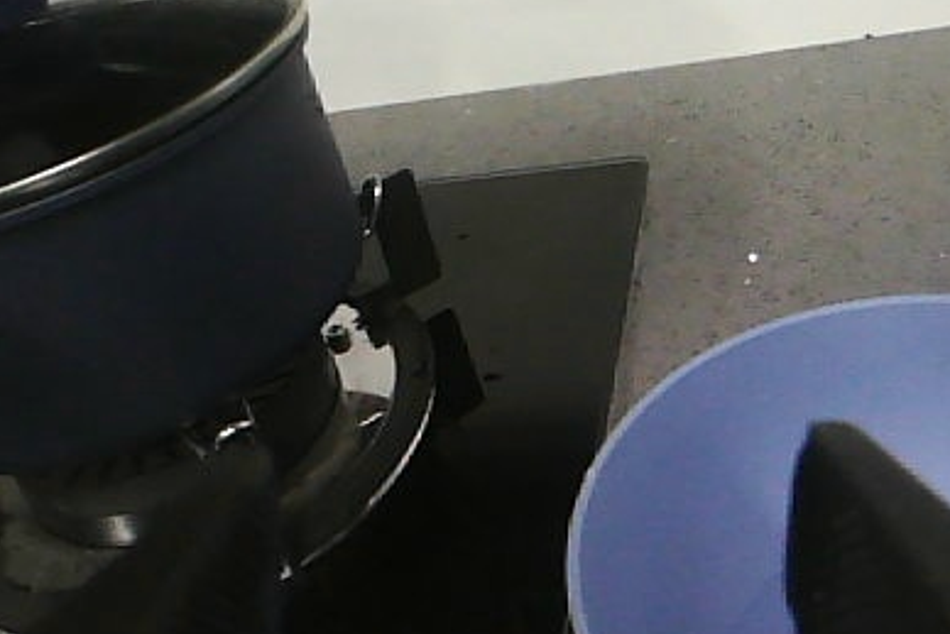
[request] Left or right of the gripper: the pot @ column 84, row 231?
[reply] Left, judging by the image.
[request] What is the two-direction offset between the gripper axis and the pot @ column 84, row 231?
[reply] Shift 11.2 cm left and 4.4 cm down.
